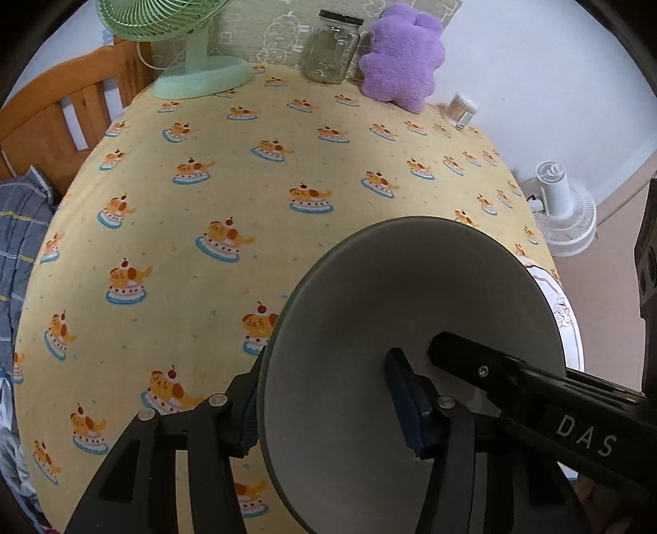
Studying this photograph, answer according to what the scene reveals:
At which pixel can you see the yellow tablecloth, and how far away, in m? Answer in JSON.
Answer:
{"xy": [246, 184], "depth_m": 0.195}

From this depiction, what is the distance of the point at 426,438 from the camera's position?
0.210 ft

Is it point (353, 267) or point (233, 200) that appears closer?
point (353, 267)

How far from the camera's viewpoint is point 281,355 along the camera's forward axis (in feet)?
0.223

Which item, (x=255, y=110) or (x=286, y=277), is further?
(x=255, y=110)

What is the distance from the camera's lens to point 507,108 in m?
0.391

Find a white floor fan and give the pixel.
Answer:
[565,210]

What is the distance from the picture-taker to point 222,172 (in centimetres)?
19.4

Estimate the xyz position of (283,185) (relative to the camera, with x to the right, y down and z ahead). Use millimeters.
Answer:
(-41, -88, 205)

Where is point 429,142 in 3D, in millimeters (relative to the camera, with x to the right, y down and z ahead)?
(148, -217, 315)

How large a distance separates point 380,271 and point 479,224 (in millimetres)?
247

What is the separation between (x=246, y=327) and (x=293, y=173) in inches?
5.71

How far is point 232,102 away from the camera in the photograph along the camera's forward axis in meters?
0.243

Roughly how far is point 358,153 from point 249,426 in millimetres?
273

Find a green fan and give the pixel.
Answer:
(196, 73)

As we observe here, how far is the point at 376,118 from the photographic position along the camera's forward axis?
0.302m

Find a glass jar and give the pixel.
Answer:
[331, 49]

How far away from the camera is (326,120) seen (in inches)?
10.49

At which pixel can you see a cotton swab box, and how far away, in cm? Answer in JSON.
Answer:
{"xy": [464, 108], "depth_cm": 34.8}

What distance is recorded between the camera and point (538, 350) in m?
0.086

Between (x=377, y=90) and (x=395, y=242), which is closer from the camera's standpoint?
(x=395, y=242)

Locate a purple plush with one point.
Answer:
(403,62)
